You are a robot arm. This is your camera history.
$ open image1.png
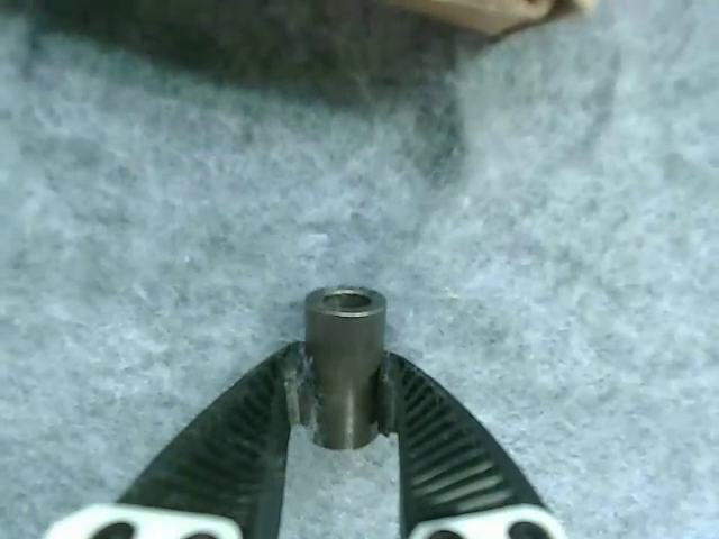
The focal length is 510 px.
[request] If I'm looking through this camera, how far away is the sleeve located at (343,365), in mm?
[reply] 109 millimeters
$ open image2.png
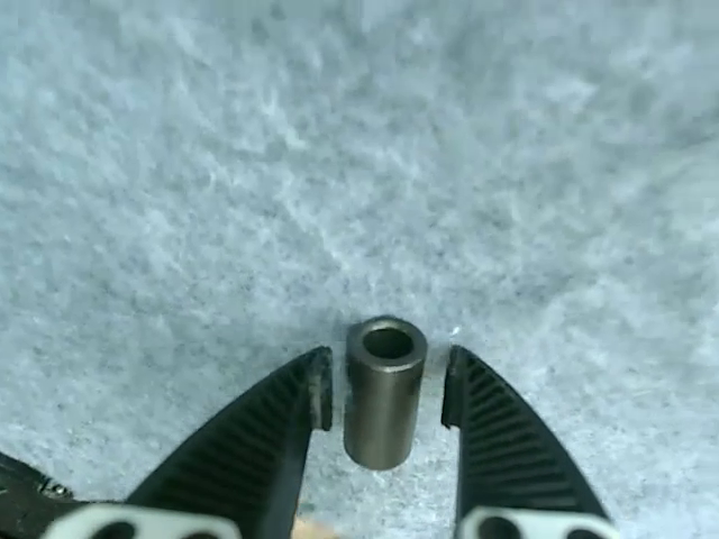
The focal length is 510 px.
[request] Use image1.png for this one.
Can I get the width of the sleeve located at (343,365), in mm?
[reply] 23 millimeters
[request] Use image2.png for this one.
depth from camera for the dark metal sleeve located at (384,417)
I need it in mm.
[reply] 113 millimeters
